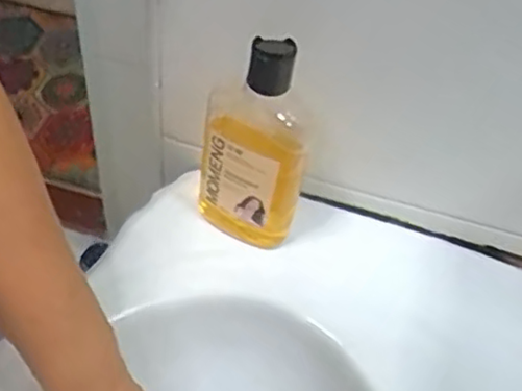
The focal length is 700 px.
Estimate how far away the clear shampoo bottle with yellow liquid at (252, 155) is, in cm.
48.1
